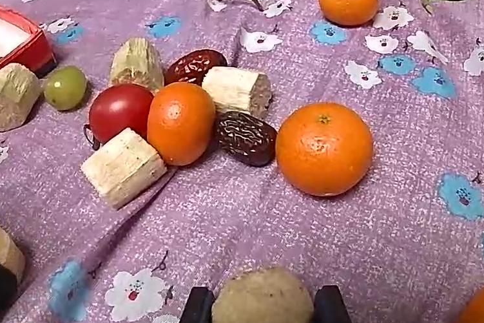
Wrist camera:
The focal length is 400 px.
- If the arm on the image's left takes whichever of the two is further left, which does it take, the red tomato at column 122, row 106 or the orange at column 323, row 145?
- the red tomato
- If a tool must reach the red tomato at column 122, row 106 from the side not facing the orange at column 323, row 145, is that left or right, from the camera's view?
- left
